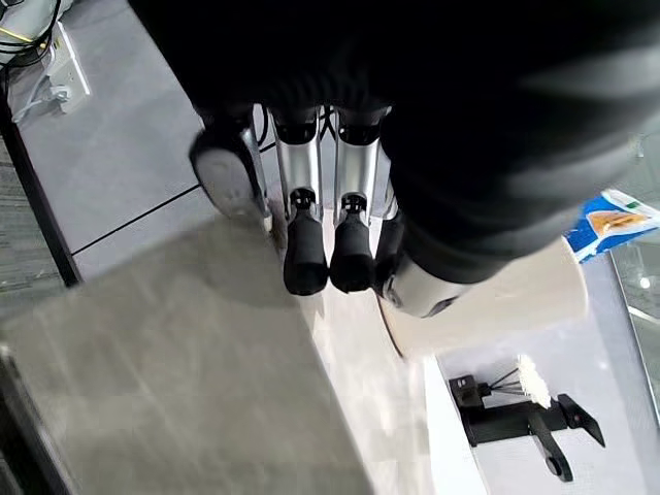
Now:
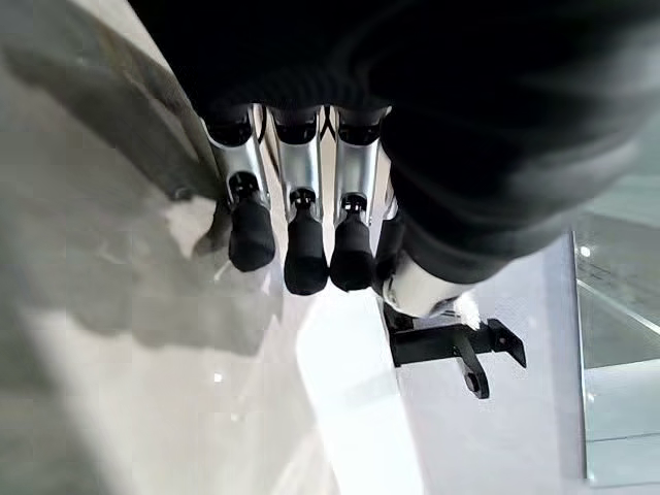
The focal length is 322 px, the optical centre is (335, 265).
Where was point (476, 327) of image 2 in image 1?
[548, 405]
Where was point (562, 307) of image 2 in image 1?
[631, 376]
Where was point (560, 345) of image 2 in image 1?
[636, 415]
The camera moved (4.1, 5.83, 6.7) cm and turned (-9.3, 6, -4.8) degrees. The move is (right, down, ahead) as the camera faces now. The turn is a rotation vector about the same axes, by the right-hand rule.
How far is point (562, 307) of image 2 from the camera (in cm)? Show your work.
Match in image 1: (631, 376)
Lens distortion: small
With the camera's turn undone = (631, 376) rotated by (9.3, -6, 4.8) degrees = (556, 334)
Shift in y = 334 - 307 = 27 px
Pixels from centre = 334 - 265 = 69 px
Depth = (focal length × move down - pixels from centre × move ahead) / shift = (322 × 5.83 - 69 × 6.7) / 27 = (1877.26 - 462.3) / 27 = 1414.96 / 27 = 52.4 cm
